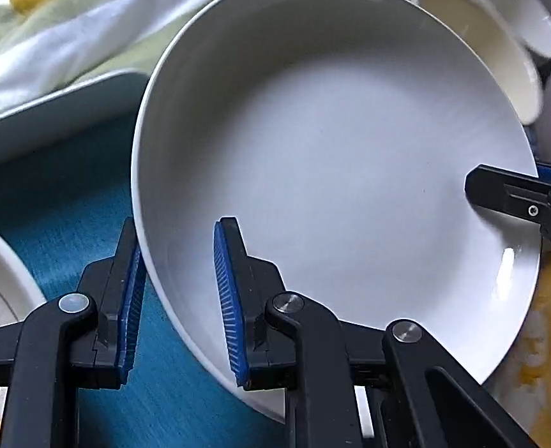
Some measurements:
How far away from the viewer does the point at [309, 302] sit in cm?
8.8 centimeters

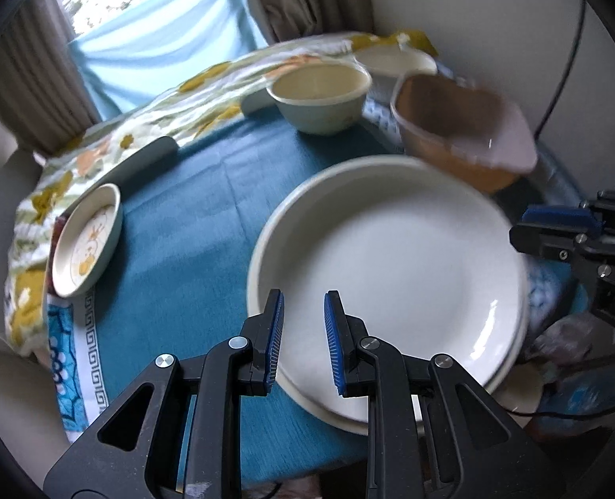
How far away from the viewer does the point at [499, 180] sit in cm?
15.1 centimeters

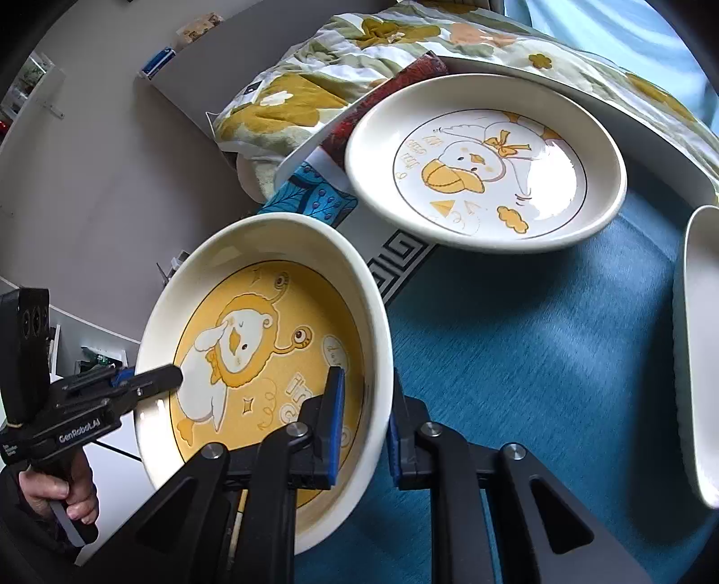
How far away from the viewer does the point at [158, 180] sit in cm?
67.9 centimeters

